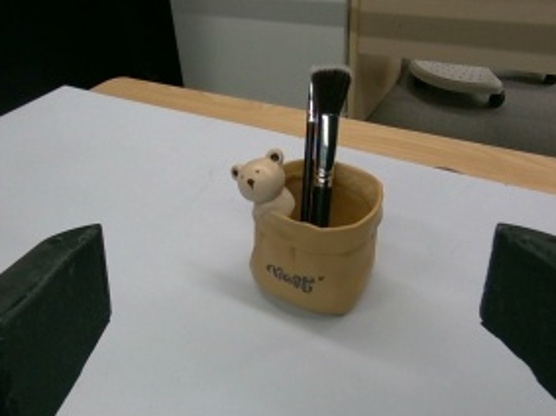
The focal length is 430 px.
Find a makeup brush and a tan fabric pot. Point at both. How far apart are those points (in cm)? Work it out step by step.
Makeup brush: at (331, 79), depth ≈ 26.0 cm
Tan fabric pot: at (311, 263), depth ≈ 24.5 cm
Offset in the image plane ≈ 11.2 cm
Depth offset = 26.0 − 24.5 = 1.5 cm
Total distance = √(offset in the image plane² + depth offset²) = √(11.2² + 1.5²) = 11.3 cm
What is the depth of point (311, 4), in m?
1.41
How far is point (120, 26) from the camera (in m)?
1.50
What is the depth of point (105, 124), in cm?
52.6
